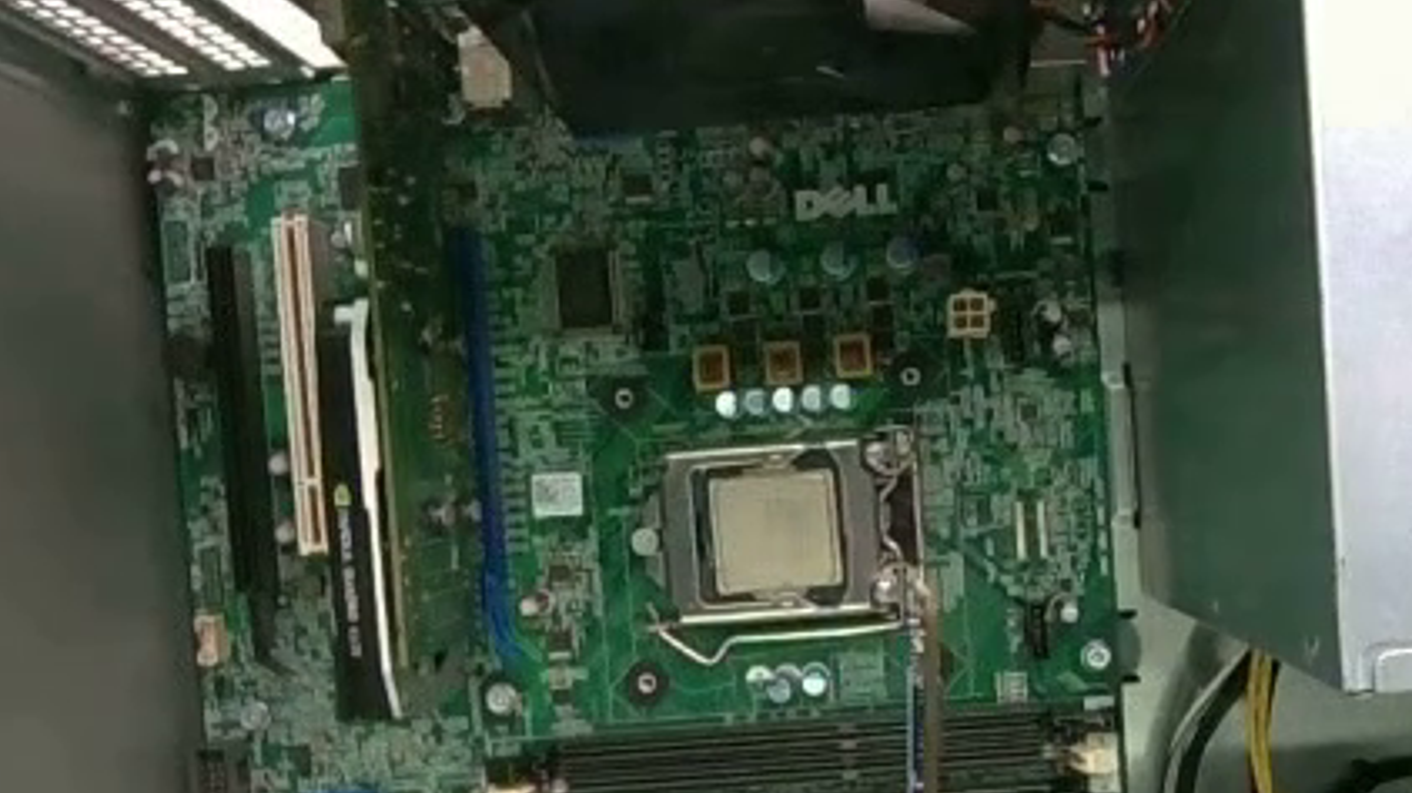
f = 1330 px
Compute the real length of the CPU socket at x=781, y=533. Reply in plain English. It's 66 mm long.
